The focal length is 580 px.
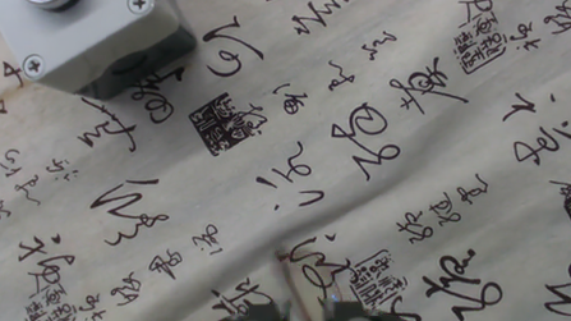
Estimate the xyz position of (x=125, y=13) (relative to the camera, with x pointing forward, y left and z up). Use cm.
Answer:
(28.5, 7.7, 7.2)

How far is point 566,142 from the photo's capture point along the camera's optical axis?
0.341 meters

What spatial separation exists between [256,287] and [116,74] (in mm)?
151

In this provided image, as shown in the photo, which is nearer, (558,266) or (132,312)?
(558,266)

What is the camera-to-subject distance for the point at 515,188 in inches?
13.51

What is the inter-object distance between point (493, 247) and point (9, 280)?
0.988 ft

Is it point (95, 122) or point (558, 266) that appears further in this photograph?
point (95, 122)

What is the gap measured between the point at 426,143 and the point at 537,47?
8.9 cm

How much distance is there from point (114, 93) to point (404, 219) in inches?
7.68

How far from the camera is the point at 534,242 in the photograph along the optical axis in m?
0.343

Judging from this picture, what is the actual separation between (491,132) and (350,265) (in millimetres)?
118

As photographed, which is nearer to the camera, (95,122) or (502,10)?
(502,10)

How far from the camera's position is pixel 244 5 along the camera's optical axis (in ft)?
1.187

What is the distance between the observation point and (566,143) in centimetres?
34.1

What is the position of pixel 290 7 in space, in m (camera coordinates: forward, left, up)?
(0.359, -0.003, 0.096)

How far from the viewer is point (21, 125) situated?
37.5 centimetres

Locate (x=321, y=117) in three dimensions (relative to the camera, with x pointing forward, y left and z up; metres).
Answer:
(0.356, -0.022, 0.027)

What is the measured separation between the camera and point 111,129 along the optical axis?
1.212 ft

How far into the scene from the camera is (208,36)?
1.195ft

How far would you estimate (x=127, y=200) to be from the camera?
0.369m

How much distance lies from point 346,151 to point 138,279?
152 millimetres
